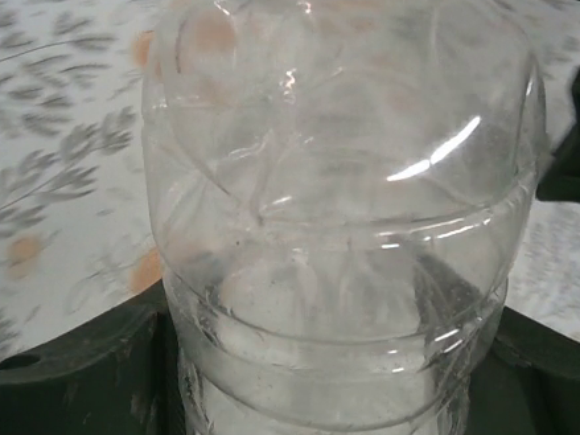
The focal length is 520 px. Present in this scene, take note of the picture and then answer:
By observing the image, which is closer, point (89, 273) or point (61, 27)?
point (89, 273)

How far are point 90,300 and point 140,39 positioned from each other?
16.0 centimetres

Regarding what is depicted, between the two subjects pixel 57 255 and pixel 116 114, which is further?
pixel 116 114

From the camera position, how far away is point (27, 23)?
301 mm

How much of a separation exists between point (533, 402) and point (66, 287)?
25.3 cm

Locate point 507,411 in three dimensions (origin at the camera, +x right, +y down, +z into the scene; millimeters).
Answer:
(35, 31, 81)

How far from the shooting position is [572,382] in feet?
0.208

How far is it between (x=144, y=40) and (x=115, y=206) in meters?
0.107

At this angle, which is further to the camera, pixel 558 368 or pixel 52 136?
pixel 52 136

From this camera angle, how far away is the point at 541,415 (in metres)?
0.071

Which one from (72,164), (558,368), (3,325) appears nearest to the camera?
(558,368)

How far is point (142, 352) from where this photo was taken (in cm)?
9.0

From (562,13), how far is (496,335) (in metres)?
0.448

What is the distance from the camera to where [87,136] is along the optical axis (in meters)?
0.296

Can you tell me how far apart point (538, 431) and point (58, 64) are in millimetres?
309

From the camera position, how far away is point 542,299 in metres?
0.359

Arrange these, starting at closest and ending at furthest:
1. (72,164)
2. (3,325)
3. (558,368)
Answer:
(558,368) < (3,325) < (72,164)

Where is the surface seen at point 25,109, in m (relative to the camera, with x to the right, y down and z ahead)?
(-0.146, -0.060, 0.290)

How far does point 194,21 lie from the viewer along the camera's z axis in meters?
0.328

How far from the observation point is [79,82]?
302mm

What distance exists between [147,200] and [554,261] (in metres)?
0.287

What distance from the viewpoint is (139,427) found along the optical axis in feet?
0.292

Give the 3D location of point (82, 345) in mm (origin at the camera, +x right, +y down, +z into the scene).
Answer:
(-33, 21, 85)
